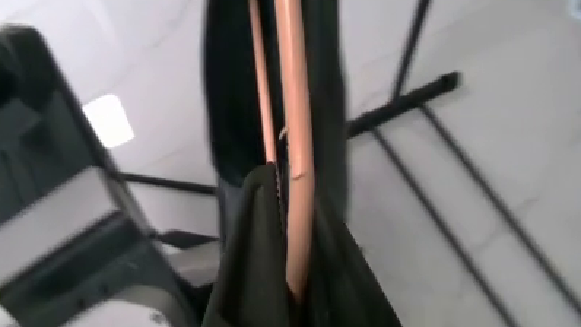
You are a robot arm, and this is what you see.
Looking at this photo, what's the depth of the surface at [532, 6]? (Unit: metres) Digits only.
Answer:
1.399
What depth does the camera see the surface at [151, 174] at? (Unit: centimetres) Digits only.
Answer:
119.1
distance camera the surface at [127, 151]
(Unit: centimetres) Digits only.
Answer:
122.4
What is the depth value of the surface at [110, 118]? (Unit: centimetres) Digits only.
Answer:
126.7
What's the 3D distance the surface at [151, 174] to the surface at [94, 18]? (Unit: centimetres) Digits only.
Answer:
57.9
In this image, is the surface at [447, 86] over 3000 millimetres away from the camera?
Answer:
No.
